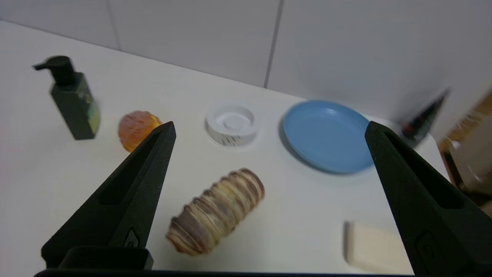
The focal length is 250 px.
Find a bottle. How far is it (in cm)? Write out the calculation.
Position in the image: (70, 91)
Edges: (50, 57), (95, 134)
Size in the image = √((95 - 50)² + (134 - 57)²) = 89 px
True size ≈ 13.5 cm
Depth = focal length × true size / size in the image = 250 × 13.5 / 89 = 37.9 cm
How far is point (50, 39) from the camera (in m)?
0.666
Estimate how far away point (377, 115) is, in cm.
58.9
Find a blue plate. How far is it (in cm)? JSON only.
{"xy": [325, 127], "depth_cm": 53.1}
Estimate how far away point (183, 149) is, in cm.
44.9
